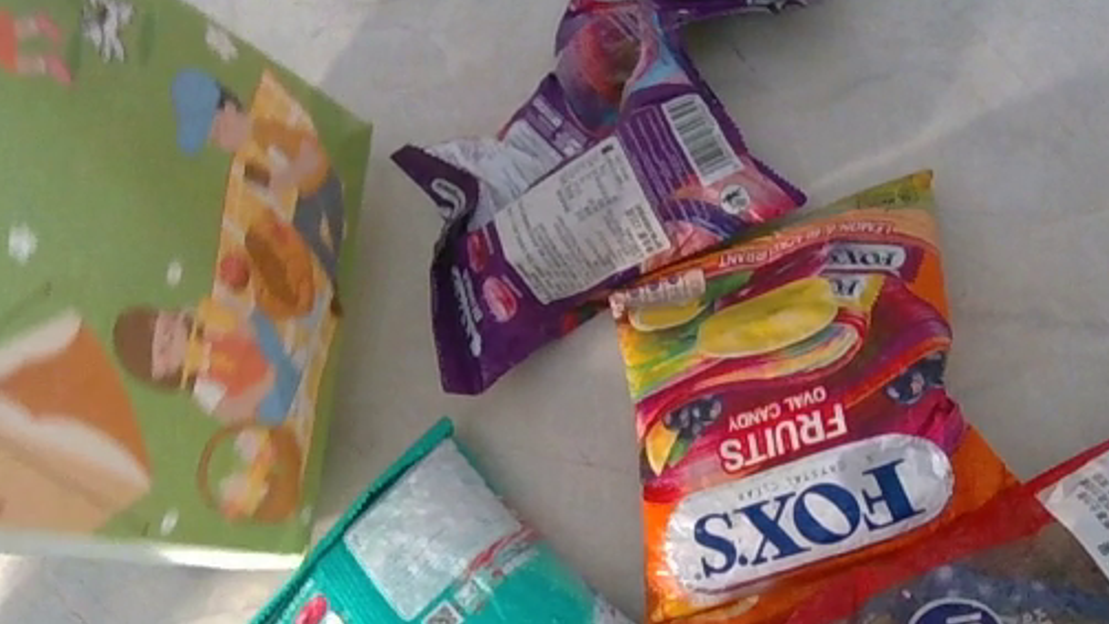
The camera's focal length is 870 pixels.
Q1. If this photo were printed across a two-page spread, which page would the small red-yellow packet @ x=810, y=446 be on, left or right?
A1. right

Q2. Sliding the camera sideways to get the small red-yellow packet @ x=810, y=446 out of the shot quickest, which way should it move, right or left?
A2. left

